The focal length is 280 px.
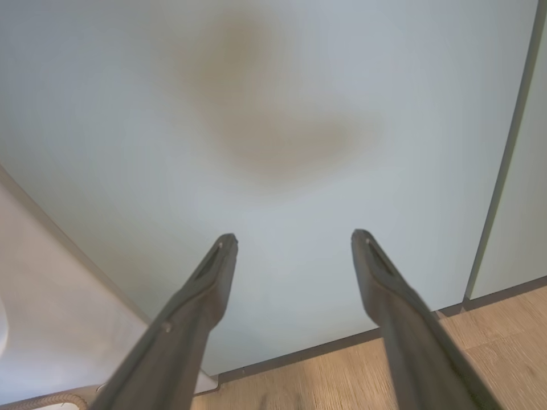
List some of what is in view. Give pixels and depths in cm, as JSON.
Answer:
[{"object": "pale cabinet panel", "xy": [284, 114], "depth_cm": 20.9}]

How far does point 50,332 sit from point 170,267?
174 millimetres

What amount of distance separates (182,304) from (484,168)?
1.008 feet

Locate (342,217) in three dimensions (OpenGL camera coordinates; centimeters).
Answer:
(6.9, -1.3, -27.7)

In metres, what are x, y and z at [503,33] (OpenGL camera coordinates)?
(0.174, 0.131, -0.192)

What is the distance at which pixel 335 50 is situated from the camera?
0.188 metres

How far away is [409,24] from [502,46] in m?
0.084

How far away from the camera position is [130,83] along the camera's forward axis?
0.185 metres

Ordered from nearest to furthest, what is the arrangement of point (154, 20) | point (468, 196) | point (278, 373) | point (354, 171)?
point (154, 20), point (354, 171), point (468, 196), point (278, 373)

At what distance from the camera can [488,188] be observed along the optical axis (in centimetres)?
28.1

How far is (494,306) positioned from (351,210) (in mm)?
418

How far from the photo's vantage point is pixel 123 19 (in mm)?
165

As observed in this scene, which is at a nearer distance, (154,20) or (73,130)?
(154,20)

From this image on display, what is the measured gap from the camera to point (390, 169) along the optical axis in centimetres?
25.0

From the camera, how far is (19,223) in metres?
0.236

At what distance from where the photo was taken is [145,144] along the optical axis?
0.691 ft

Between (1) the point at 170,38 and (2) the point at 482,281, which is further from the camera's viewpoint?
(2) the point at 482,281

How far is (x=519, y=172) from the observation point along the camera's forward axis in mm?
272
